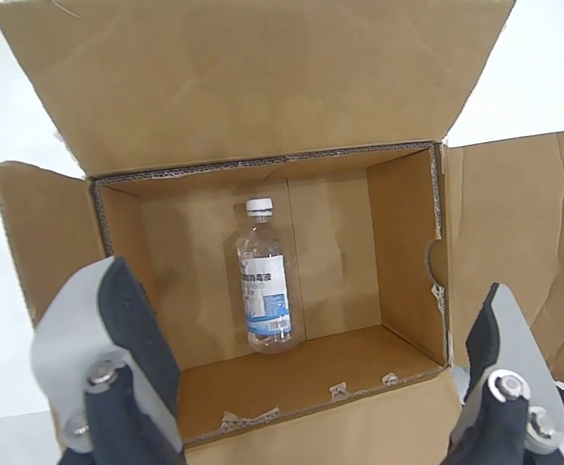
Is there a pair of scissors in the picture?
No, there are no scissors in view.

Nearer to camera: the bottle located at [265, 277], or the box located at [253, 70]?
The box.

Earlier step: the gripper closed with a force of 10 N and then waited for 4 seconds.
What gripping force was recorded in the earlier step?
The recorded gripping force was 10 N.

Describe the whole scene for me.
An open brown cardboard box is seen from above on a white surface, with its flaps folded outward. Inside is a clear bottle with a white cap and a blue and white label. Dark and grey gripper fingers reach in from the lower left and lower right.

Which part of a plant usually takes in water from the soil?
The roots usually take in water from the soil.

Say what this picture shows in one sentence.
A clear plastic bottle with a white cap lies inside an open cardboard box, with gripper fingers visible at the lower edges.

